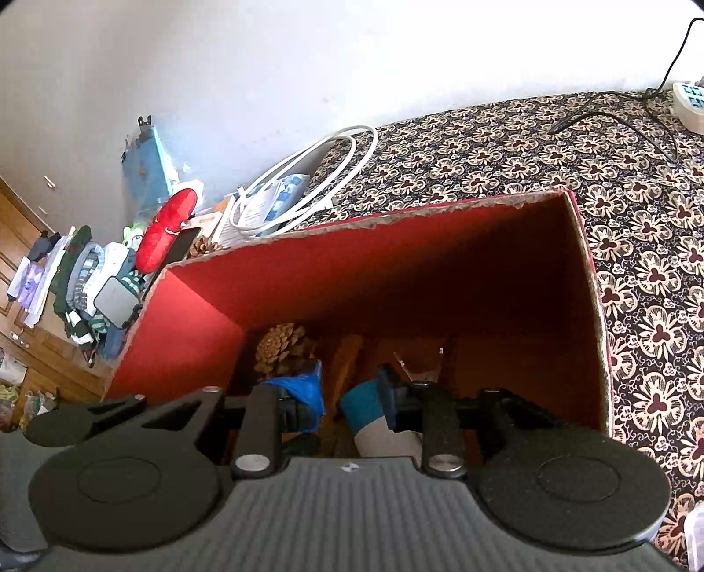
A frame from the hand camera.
What's the depth of the tube at (374, 418) in this frame? Measure in centimetres.
=> 19.5 cm
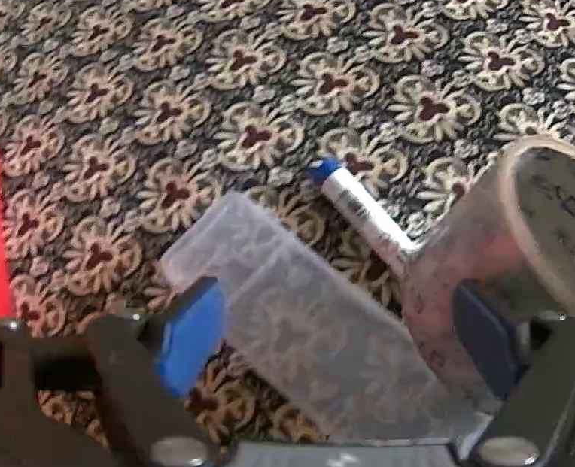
What's the depth of point (454, 16) in this frame? Measure in centimetres.
=> 27.7 cm
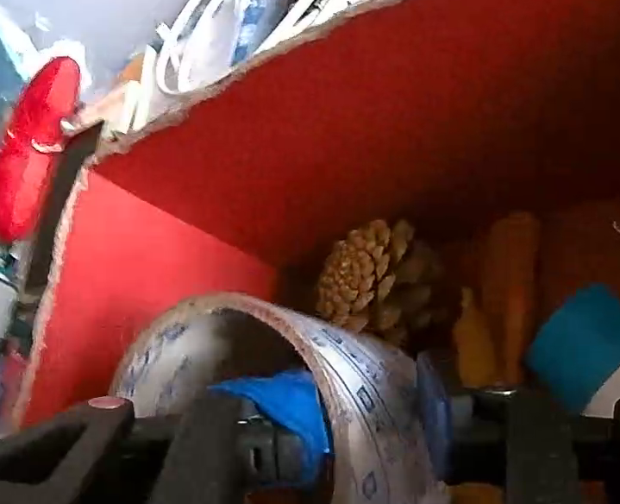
What's the depth of the open red box at (544, 53) in this frame? Measure in centimetres.
=> 15.9 cm
